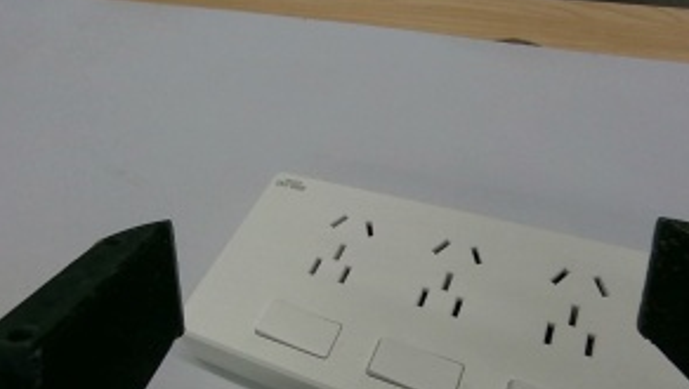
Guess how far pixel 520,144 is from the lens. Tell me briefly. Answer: 258 mm.
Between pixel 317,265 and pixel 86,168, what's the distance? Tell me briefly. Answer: Roughly 181 mm in a straight line.
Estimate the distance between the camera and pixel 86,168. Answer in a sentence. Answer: I'd say 305 mm.
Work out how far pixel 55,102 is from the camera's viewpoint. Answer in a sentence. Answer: It's about 361 mm away.
